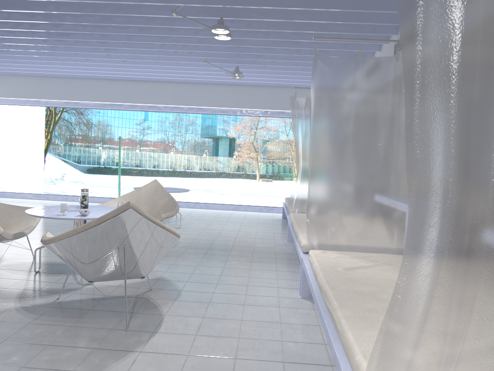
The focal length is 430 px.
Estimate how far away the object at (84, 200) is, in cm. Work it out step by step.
Edges: (84, 188), (84, 209)
Real span ≈ 17.6 cm
Apparent span = 209 - 188 = 21 px
Distance from the camera = focal length · real span / apparent span = 430 · 17.6 / 21 = 360.4 cm
